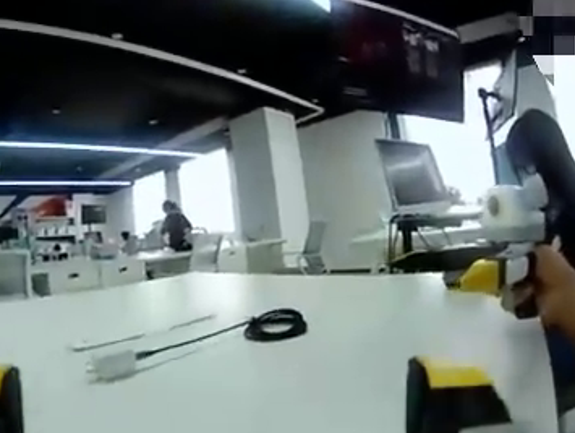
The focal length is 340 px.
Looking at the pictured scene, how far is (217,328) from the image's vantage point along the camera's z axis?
55.8 centimetres

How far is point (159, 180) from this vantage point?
19.279ft

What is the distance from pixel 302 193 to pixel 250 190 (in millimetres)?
789

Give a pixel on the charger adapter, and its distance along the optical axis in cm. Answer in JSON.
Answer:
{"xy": [112, 365], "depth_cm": 33.4}

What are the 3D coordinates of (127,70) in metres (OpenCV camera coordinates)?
(-1.712, -1.643, 3.249)

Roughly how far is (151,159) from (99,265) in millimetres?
3984

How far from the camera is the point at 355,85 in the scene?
0.951m

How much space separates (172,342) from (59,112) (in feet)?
14.416

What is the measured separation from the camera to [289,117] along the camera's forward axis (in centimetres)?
522.0

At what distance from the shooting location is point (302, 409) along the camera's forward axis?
0.906ft

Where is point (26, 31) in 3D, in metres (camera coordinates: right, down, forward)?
(-2.183, -1.669, 2.022)

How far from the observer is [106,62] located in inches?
117.10

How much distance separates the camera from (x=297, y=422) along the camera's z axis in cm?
25.5

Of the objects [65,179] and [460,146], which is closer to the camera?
[460,146]

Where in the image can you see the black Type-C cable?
(272, 326)

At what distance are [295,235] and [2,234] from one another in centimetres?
490.5

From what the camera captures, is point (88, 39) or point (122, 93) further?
point (122, 93)

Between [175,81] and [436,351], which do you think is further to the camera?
[175,81]

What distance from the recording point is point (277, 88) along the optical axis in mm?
4480
